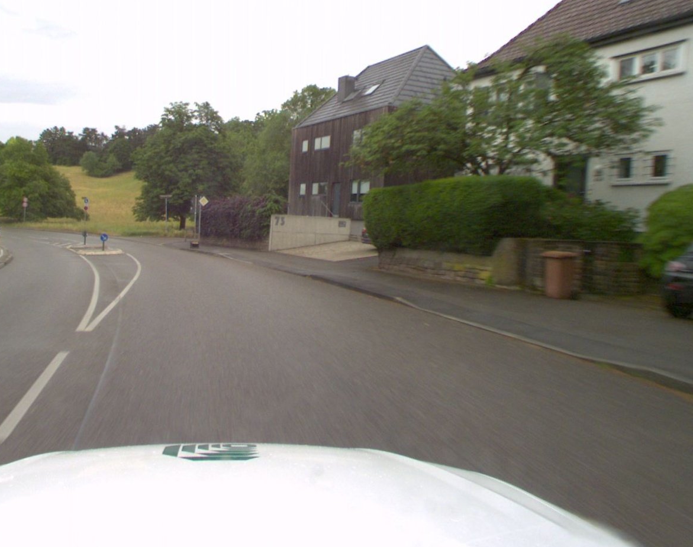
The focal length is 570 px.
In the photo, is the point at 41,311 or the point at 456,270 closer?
the point at 41,311

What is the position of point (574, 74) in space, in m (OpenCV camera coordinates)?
(5.57, -5.15, 16.41)

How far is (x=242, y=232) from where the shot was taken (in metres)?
30.8

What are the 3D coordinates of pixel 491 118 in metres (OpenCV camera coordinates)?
(4.10, -4.69, 18.74)

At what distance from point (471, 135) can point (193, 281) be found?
8.85 m

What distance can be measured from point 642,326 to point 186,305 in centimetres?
737

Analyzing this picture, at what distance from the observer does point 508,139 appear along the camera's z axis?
17774mm

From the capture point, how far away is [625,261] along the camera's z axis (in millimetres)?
14122

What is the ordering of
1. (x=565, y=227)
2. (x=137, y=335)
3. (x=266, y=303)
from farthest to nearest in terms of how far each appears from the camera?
(x=565, y=227)
(x=266, y=303)
(x=137, y=335)

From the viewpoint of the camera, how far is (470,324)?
968 cm

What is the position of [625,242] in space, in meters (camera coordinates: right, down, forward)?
(5.58, -0.73, 13.99)

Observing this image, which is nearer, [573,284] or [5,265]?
[573,284]

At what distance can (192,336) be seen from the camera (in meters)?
7.85

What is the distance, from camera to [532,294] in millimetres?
12877

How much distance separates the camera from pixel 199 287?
47.5 ft

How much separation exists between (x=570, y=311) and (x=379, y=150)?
23.7ft

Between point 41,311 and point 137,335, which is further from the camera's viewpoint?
point 41,311

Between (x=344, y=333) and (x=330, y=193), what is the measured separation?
27.3 meters

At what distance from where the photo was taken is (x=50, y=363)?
6041mm

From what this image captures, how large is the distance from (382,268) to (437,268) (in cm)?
319

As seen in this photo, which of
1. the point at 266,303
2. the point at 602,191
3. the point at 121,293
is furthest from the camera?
the point at 602,191

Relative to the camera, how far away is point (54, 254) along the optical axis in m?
27.8

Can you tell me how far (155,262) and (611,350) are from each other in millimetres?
18897
